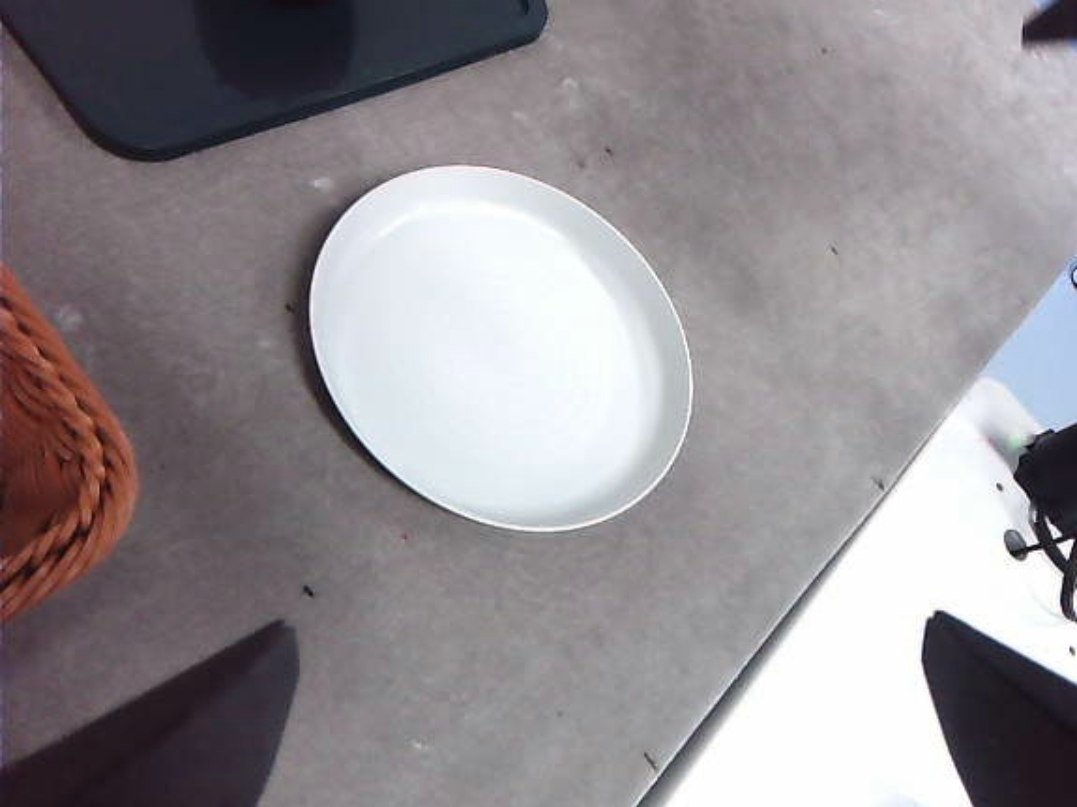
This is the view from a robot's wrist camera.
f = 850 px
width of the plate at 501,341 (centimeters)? 18.6
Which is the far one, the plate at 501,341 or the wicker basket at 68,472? plate
